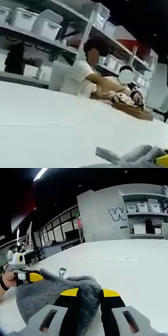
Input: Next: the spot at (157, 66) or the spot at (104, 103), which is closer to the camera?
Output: the spot at (104, 103)
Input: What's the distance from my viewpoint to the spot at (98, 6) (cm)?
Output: 276 cm
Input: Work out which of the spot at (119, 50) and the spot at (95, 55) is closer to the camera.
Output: the spot at (95, 55)
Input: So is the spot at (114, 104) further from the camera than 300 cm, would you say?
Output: no
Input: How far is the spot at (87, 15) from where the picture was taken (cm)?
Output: 287 cm
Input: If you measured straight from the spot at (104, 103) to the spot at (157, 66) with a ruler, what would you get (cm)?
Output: 467 cm
